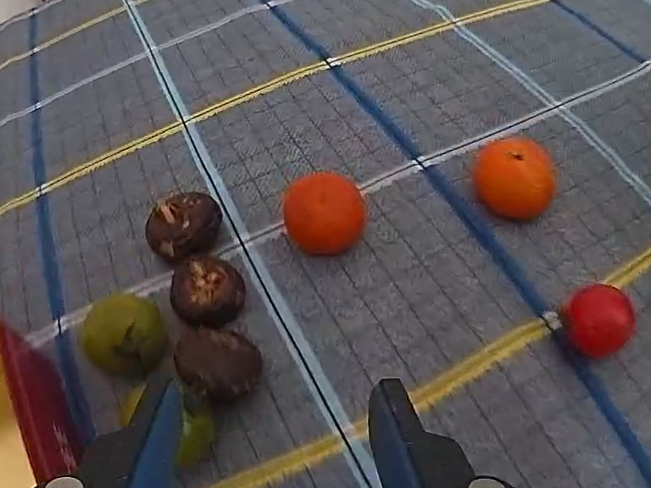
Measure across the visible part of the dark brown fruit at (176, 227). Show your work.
True span ~ 3.7 cm
Edges: (146, 227), (220, 227)
Span in pixels = 220 - 146 = 74 px
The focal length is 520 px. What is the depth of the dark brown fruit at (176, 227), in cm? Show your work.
Depth = focal length * true span / span in pixels = 520 * 3.7 / 74 = 26.0 cm
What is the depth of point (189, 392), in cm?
19.3
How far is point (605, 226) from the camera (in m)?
0.23
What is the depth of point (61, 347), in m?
0.24
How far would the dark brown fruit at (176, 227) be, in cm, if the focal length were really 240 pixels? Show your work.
Depth = focal length * true span / span in pixels = 240 * 3.7 / 74 = 12.0 cm
